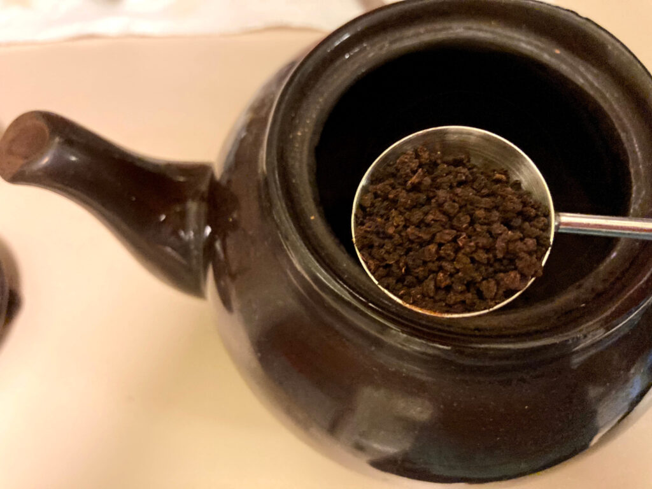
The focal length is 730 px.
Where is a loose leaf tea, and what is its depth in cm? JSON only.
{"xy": [450, 233], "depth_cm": 15.7}
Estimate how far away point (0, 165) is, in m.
0.151
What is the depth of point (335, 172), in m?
0.189
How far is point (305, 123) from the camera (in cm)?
15.4
